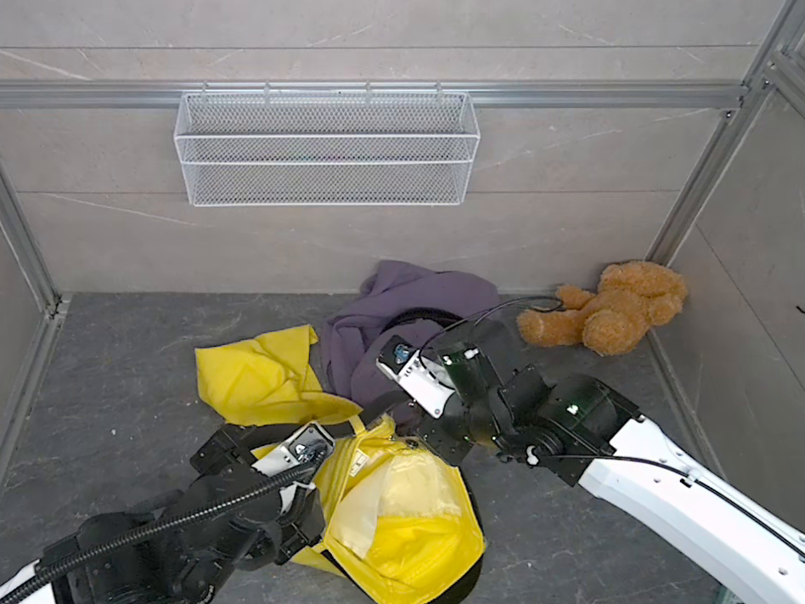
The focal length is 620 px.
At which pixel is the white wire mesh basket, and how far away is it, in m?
(225, 157), 0.954 m
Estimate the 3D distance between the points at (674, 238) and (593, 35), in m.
0.43
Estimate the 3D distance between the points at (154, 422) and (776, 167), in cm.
104.0
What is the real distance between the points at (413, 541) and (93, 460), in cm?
52.3
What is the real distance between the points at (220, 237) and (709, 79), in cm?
83.5
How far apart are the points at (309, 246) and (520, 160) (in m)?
0.40
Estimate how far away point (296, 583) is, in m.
0.88
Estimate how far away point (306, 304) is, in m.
1.22
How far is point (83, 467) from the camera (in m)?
0.99
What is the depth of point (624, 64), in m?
0.92
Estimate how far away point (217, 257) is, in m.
1.21
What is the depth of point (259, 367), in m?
1.06
